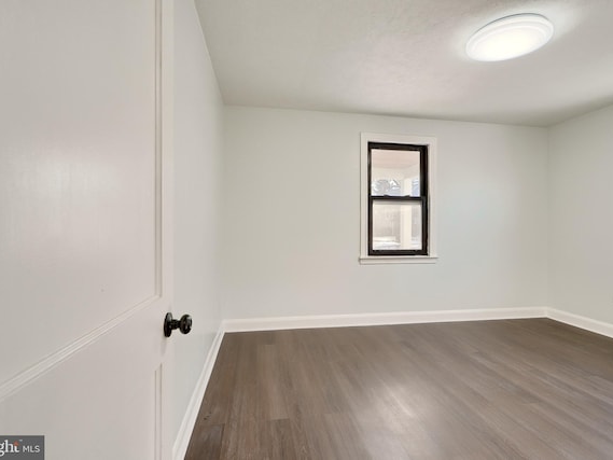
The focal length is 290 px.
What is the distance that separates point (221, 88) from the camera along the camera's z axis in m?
2.78

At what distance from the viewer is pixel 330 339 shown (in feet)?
9.44

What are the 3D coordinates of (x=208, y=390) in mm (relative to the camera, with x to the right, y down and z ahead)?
(-668, 1099, 1979)

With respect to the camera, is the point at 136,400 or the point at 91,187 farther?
the point at 136,400

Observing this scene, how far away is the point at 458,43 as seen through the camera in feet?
6.56

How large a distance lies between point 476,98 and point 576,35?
0.99m

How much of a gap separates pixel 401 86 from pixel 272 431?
9.45 feet

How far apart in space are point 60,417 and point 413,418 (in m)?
1.83

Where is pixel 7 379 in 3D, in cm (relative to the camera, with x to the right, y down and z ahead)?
(-32, 16, 31)

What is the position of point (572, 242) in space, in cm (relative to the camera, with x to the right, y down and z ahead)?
(319, 15, 333)

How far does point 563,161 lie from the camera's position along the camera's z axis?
344 cm

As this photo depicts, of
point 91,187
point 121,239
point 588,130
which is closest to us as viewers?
point 91,187

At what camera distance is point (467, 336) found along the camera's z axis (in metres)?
2.96

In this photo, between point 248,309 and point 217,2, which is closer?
point 217,2

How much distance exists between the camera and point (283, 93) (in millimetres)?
2837

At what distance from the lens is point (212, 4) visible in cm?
172

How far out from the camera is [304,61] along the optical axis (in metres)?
2.29

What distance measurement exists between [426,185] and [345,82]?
1652 mm

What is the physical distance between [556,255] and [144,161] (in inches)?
180

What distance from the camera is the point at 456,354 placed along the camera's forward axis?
8.27 feet

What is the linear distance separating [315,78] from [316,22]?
70cm

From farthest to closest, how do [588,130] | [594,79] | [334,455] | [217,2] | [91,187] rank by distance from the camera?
[588,130] > [594,79] > [217,2] > [334,455] > [91,187]

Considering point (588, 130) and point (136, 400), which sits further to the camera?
point (588, 130)
